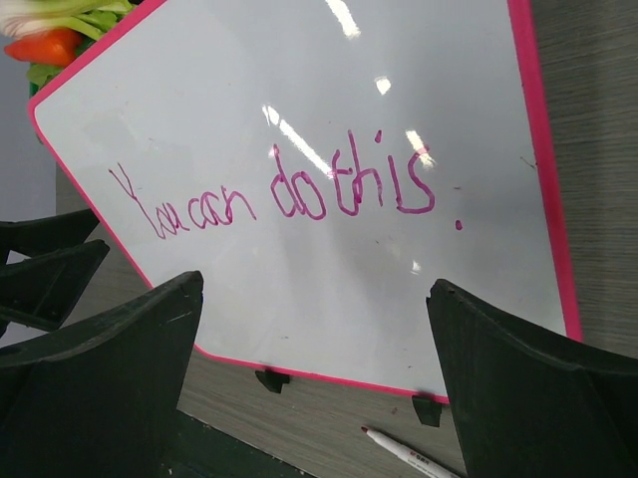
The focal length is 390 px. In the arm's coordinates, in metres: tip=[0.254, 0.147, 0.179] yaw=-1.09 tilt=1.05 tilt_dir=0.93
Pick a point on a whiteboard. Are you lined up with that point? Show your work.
Whiteboard: pixel (331, 156)
Going straight down, the gripper lands at: (400, 275)
Offset right in the image: about -0.017 m
Offset up in the image: about 0.058 m
Image right, in the arm's axes = (cos(yaw), sin(yaw)) = (cos(-1.09), sin(-1.09)) = (0.462, -0.887)
Image up, in the arm's axes = (-sin(yaw), cos(yaw)) = (0.887, 0.462)
Move = offset right * image right + offset up * image up = -0.017 * (0.462, -0.887) + 0.058 * (0.887, 0.462) = (0.044, 0.042) m
Target = tip + move = (0.254, 0.147) + (0.044, 0.042) = (0.298, 0.189) m
Length of the move = sqrt(0.044^2 + 0.042^2) = 0.061 m
Lined up (within 0.02 m)? 0.061 >= 0.02, so no
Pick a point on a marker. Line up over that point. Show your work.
Marker: pixel (422, 463)
Going straight down, the gripper lands at: (400, 275)
Offset right in the image: about -0.024 m (as if seen from straight overhead; perspective puts the point's pixel right of the landing spot)
Offset up in the image: about -0.148 m
Image right, in the arm's axes = (cos(yaw), sin(yaw)) = (cos(-1.09), sin(-1.09)) = (0.462, -0.887)
Image up, in the arm's axes = (-sin(yaw), cos(yaw)) = (0.887, 0.462)
Move = offset right * image right + offset up * image up = -0.024 * (0.462, -0.887) + (-0.148) * (0.887, 0.462) = (-0.142, -0.047) m
Target = tip + move = (0.254, 0.147) + (-0.142, -0.047) = (0.112, 0.100) m
Length of the move = sqrt((-0.142)^2 + (-0.047)^2) = 0.150 m
Already lined up (within 0.02 m)? 0.150 >= 0.02, so no
